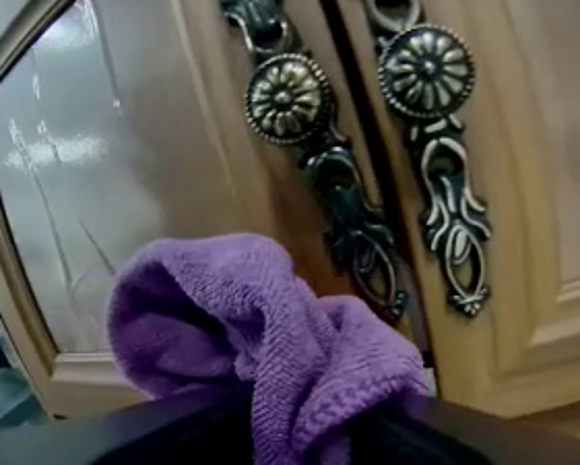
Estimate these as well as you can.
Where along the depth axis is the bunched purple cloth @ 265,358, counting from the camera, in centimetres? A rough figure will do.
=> 8 cm.
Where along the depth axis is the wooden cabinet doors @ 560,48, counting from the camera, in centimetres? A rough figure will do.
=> 7 cm.
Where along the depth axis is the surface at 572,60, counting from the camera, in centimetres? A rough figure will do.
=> 7 cm.
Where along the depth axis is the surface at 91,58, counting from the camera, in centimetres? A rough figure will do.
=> 12 cm.
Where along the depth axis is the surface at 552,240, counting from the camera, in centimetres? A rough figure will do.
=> 8 cm.
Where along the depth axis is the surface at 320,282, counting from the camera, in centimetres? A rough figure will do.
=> 10 cm.
